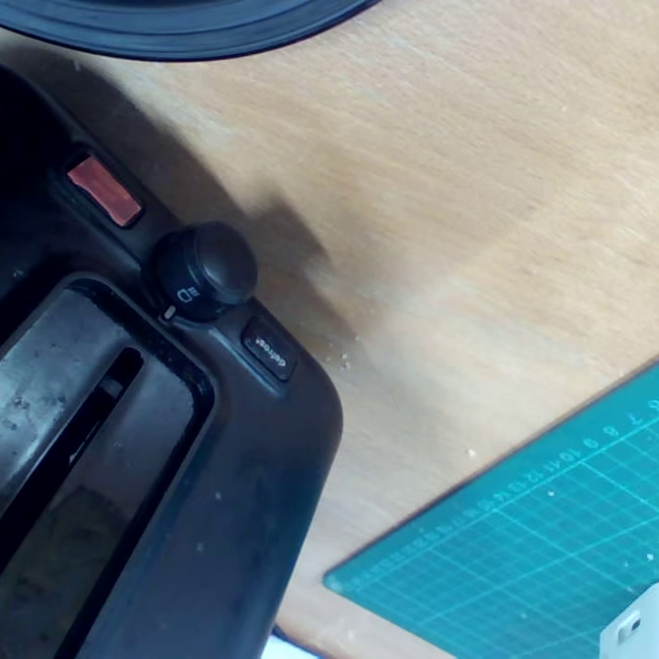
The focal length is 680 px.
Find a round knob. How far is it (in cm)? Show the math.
Location: (201, 259)
Opposite edges: (163, 290), (249, 247)
Apparent size = √((249 - 163)² + (290 - 247)²) = 96 px
Physical size ≈ 3.9 cm
Depth = focal length × physical size / apparent size = 680 × 3.9 / 96 = 27.6 cm
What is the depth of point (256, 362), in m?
0.30
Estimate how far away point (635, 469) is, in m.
0.37
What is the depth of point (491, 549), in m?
0.46
